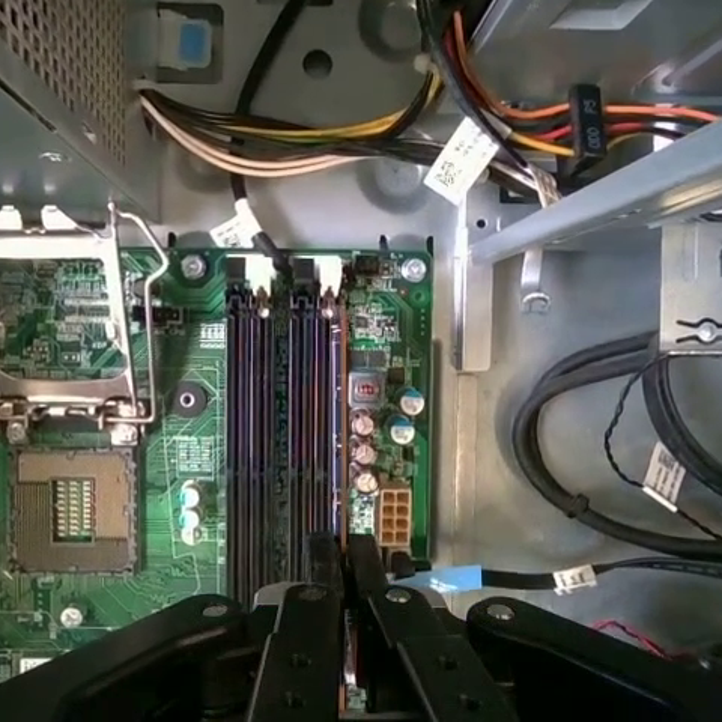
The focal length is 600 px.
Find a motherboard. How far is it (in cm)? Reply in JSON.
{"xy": [47, 453], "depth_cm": 19.2}
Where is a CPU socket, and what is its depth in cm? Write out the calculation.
Pixel: (68, 504)
Opposite edges: (12, 511), (134, 511)
Apparent span = 134 − 12 = 122 px
Real span ≈ 3.9 cm
Distance from the camera = focal length × real span / apparent span = 600 × 3.9 / 122 = 19.2 cm
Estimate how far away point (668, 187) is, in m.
0.094
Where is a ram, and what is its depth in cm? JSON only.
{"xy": [342, 453], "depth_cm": 18.4}
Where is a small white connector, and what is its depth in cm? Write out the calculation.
Pixel: (394, 516)
Opposite edges: (394, 489), (394, 548)
Apparent span = 548 − 489 = 59 px
Real span ≈ 1.8 cm
Distance from the camera = focal length × real span / apparent span = 600 × 1.8 / 59 = 18.3 cm
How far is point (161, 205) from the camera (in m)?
0.201
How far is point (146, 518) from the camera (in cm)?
19.6
